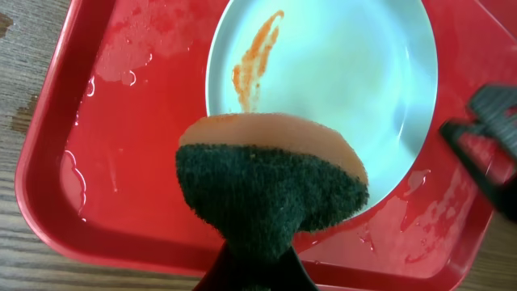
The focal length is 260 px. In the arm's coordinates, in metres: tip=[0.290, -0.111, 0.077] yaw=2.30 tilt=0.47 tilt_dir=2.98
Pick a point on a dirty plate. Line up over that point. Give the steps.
Dirty plate: pixel (329, 61)
Going straight down, the gripper lands at: (209, 176)
Offset right in the picture ≈ 0.089 m
Offset up in the picture ≈ 0.079 m
Picture right, in the arm's axes = (cos(yaw), sin(yaw)) = (cos(2.30), sin(2.30)) = (-0.666, 0.746)
Picture up, in the arm's axes = (-sin(yaw), cos(yaw)) = (-0.746, -0.666)
Move = offset right × picture right + offset up × picture up = 0.089 × (-0.666, 0.746) + 0.079 × (-0.746, -0.666) = (-0.118, 0.014) m
Goal = tip + move = (0.290, -0.111) + (-0.118, 0.014) = (0.172, -0.097) m
Distance to move = √((-0.118)² + 0.014²) = 0.119 m
Lined up to begin with (within 0.02 m)? 0.119 ≥ 0.02, so no
